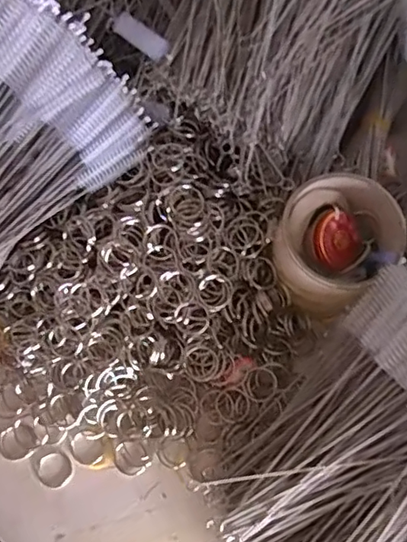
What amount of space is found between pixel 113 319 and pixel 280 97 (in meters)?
0.20

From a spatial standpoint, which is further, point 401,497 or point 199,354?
point 199,354

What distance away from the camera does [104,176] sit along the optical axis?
0.41 meters

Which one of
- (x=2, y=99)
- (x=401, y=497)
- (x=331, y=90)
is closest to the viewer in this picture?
(x=401, y=497)

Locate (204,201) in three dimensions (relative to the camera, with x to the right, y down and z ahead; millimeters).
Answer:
(1, -49, 406)

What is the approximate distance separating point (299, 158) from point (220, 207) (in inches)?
2.79

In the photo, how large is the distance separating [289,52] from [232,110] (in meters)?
0.05

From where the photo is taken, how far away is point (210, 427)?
15.95 inches

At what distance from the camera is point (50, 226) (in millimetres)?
409

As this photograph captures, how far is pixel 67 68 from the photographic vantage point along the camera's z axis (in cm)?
37.5

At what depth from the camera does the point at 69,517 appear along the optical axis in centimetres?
38.3

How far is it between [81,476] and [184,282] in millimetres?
159

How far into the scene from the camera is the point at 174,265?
40.2 centimetres

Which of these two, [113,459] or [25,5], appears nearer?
[25,5]

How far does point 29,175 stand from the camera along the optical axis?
0.40 meters

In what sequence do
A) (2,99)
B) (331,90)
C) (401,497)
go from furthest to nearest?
(331,90)
(2,99)
(401,497)

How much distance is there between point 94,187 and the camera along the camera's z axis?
41.0 cm

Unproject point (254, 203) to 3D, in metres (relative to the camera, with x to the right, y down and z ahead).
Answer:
(0.038, -0.050, 0.429)

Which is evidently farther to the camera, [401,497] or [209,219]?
[209,219]

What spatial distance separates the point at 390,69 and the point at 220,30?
132 millimetres

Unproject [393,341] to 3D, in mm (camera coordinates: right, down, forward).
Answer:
(112, 42, 339)

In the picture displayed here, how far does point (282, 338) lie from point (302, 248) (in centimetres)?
6.9

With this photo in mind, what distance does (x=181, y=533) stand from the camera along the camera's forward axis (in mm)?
384
